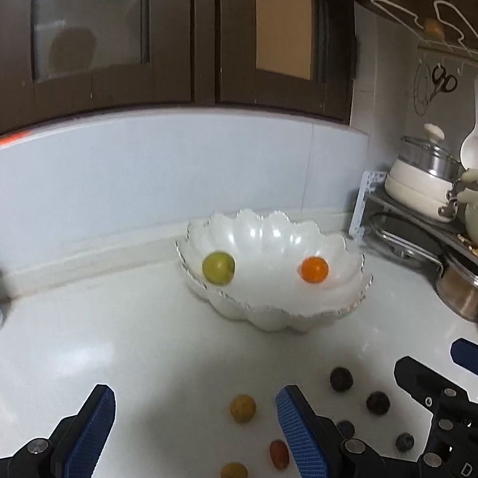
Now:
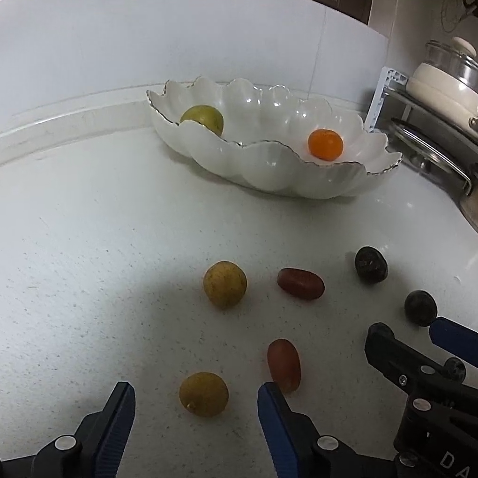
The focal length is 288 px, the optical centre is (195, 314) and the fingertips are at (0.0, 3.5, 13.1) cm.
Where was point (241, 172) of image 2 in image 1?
[250, 322]
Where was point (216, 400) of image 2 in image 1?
[240, 477]
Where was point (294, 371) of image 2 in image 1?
[285, 457]
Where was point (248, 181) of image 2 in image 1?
[255, 324]
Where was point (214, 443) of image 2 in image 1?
out of view
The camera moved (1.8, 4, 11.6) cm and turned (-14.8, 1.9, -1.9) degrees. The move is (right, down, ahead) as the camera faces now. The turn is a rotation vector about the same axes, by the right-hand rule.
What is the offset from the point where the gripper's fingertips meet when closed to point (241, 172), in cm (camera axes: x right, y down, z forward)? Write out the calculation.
Match in image 1: (250, 322)
Lens distortion: too large to triangulate
Estimated depth ≈ 21.1 cm
Right of the camera ≈ 3.7 cm
Down from the camera ≈ -11.5 cm
Offset = (right, down, depth) - fingertips = (3.7, -11.5, 21.1) - (0.0, 3.5, 13.1) = (3.7, -15.0, 8.0) cm
Between the fingers? no
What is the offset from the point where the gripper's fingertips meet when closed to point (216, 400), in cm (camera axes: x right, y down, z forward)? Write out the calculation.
Match in image 1: (240, 477)
Lens distortion: too large to triangulate
Estimated depth ≈ 13.0 cm
Right of the camera = (x - centre x) × depth / focal length = (216 - 195) × 13.0 / 288 = 0.9 cm
Down from the camera = (y - centre y) × depth / focal length = (400 - 314) × 13.0 / 288 = 3.9 cm
Offset = (right, down, depth) - fingertips = (0.9, 3.9, 13.0) - (0.0, 3.5, 13.1) = (0.9, 0.4, -0.1) cm
Between the fingers? yes
